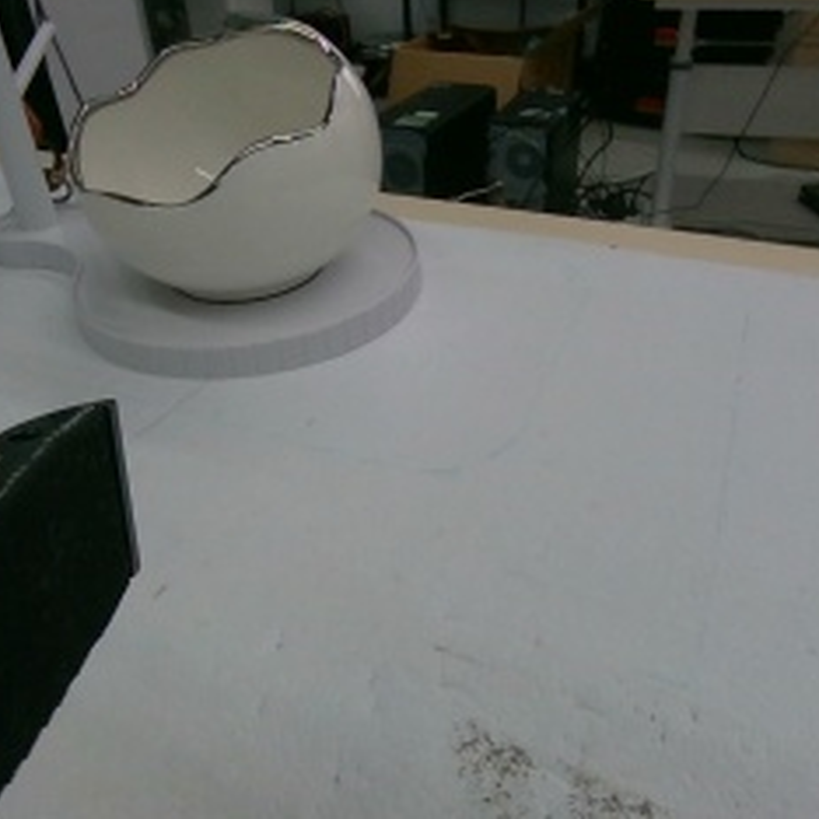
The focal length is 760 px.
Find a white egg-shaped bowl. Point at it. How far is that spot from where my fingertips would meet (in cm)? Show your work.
Where the fingertips would meet: pixel (469, 442), depth ≈ 11.2 cm
White egg-shaped bowl: pixel (253, 211), depth ≈ 29.1 cm
Ahead = object depth - fingertip depth = 29.1 - 11.2 = 17.9 cm
Right of the fingertips ≈ -6.8 cm
Down from the fingertips ≈ -7.8 cm
Straight-line distance = √(ahead² + right² + down²) = √(17.9² + (-6.8)² + (-7.8)²) = 20.7 cm
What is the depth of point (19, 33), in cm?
123.8
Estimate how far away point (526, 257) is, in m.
0.395
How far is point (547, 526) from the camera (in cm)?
23.8
